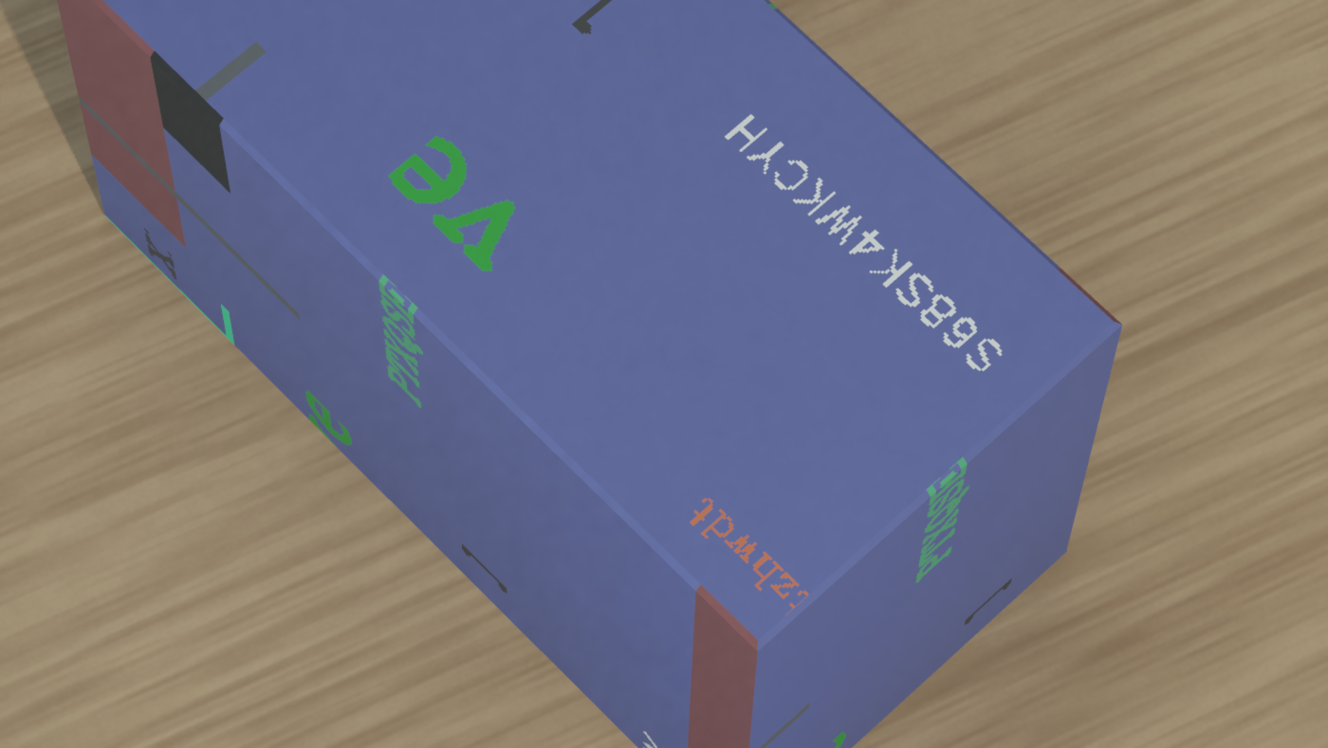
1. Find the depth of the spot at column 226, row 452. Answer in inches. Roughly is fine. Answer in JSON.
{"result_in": 25}
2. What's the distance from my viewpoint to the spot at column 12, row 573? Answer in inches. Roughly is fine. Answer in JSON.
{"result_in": 24}
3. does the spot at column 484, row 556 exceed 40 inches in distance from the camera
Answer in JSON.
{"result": false}
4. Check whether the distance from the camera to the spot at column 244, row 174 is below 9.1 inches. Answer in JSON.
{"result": false}
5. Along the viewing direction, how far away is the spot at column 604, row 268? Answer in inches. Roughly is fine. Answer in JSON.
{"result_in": 22}
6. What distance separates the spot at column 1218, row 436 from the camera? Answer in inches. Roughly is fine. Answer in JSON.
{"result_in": 25}
